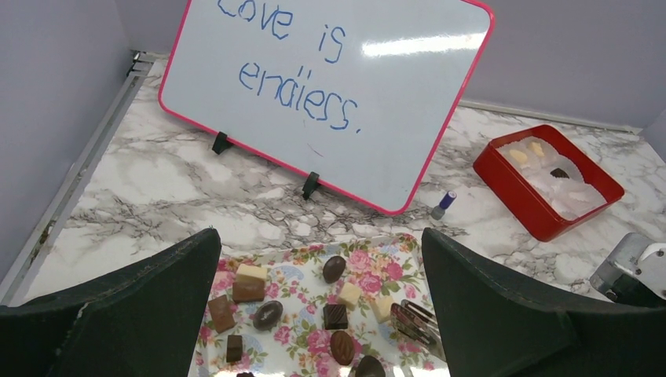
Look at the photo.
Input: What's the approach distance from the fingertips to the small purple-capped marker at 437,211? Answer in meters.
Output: 0.230 m in the pointing direction.
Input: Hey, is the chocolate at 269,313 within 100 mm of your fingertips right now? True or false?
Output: False.
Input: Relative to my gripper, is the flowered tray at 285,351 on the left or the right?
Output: Left, I think.
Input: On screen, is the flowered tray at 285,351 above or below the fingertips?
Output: The flowered tray at 285,351 appears below the fingertips in the picture.
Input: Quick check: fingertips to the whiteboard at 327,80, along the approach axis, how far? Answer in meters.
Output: I'd say 0.346 m.
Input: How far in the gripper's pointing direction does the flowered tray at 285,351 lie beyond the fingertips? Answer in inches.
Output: Still 0.9 in.
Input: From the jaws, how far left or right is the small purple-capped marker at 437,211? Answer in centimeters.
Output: Maybe 16.5 cm to the right.
